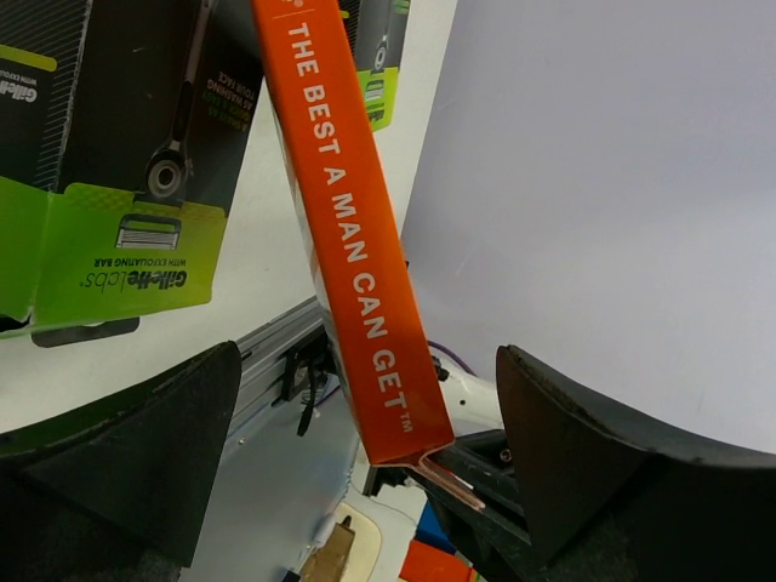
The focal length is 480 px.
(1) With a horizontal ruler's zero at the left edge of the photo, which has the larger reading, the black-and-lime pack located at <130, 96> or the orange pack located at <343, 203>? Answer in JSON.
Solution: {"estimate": "the orange pack"}
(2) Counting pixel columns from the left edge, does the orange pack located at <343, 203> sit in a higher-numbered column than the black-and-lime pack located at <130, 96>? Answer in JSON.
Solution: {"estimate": "yes"}
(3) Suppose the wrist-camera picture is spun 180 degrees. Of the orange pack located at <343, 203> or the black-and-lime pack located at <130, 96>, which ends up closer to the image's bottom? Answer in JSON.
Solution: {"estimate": "the black-and-lime pack"}
